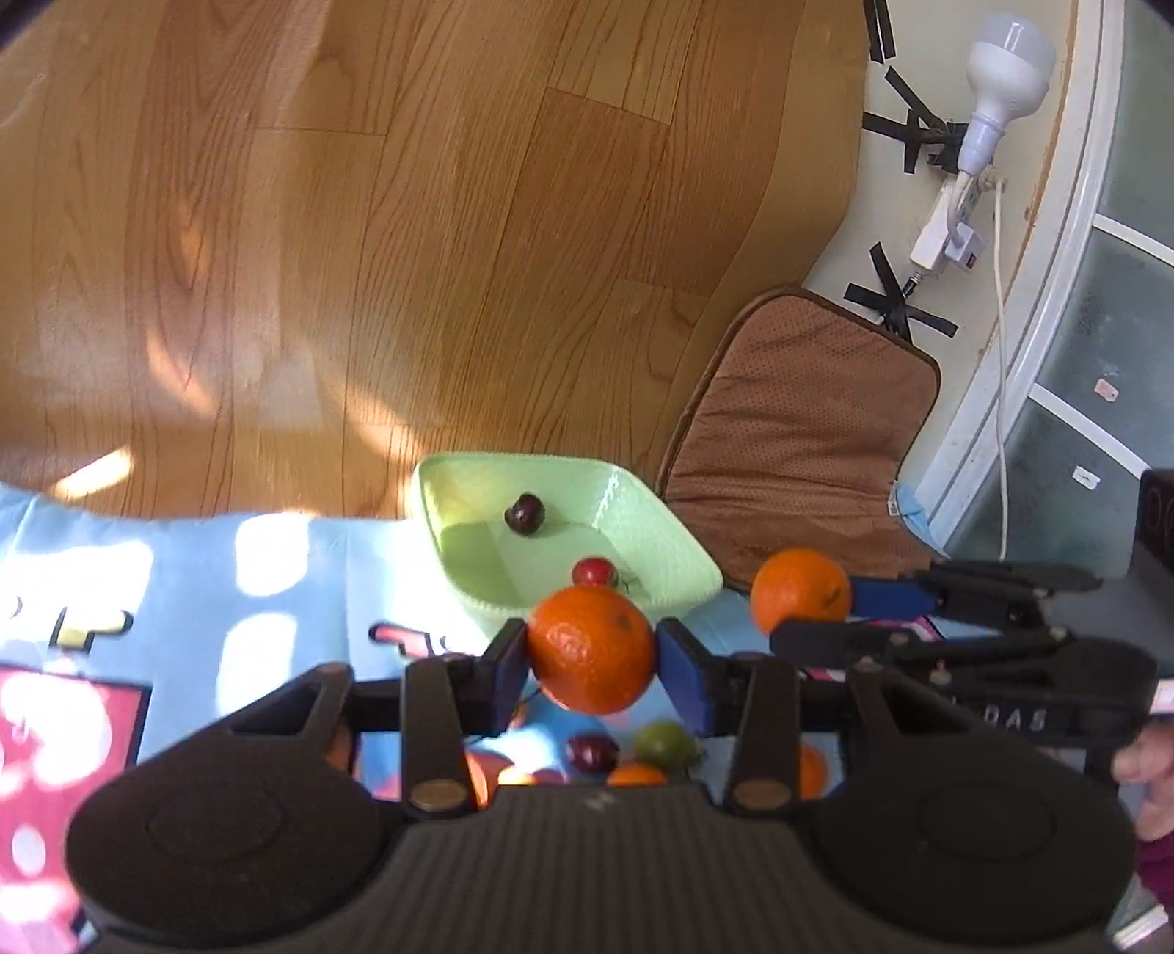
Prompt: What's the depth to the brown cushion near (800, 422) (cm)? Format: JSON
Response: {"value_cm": 52.3}

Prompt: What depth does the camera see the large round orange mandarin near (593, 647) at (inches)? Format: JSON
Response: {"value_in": 5.4}

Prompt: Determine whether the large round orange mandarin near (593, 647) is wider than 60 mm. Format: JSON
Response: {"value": false}

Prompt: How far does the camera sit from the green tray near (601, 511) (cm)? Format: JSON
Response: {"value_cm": 44.1}

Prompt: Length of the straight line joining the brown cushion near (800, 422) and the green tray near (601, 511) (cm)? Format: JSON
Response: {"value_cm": 23.5}

